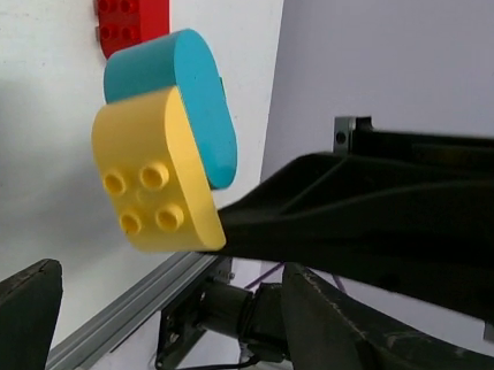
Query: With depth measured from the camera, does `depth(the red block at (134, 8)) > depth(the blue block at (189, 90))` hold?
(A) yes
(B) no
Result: A
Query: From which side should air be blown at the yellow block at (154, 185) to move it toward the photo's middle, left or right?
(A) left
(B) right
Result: A
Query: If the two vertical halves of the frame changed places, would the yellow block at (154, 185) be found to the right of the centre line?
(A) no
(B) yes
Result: B
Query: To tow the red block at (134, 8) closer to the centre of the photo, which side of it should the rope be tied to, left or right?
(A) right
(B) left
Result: A
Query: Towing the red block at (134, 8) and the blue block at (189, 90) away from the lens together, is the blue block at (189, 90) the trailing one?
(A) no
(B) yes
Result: B
